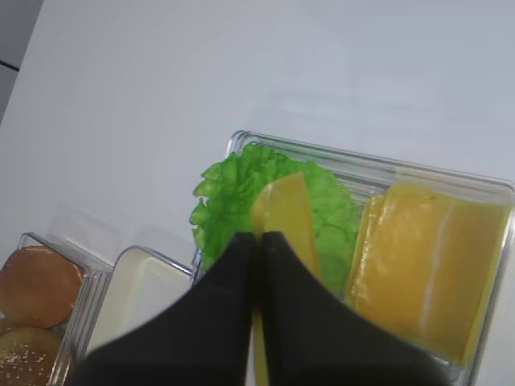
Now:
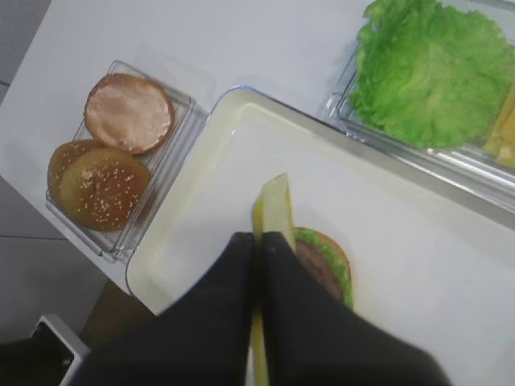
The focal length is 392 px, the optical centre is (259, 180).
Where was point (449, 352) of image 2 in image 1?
out of view
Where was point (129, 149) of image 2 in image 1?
[41, 323]
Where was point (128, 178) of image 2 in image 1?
[40, 359]
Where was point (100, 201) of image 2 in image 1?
out of view
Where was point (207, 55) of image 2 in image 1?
[113, 209]
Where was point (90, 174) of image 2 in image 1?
[2, 362]
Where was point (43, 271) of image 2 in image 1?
out of view
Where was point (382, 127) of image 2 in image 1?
hidden
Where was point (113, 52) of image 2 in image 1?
[37, 213]
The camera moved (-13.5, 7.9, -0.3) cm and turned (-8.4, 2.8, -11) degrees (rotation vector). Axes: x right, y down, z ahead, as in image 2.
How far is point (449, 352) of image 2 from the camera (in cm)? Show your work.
Same point in image 1: out of view, so can't triangulate
Estimated depth ≈ 30.7 cm
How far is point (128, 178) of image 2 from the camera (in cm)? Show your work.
Same point in image 1: (40, 359)
Lens distortion: small
With the camera's turn undone = (40, 359) rotated by (8.4, -2.8, 11) degrees = (1, 253)
Parallax in x = 1 - 128 = -127 px
Pixels from centre = 1 - 259 = -258 px
Depth = (focal length · move right - pixels from centre · move ahead) / parallax = (392 · (-13.5) - (-258) · (-0.3)) / (-127) = (-5292 - 77.4) / (-127) = -5369.4 / (-127) = 42.3 cm
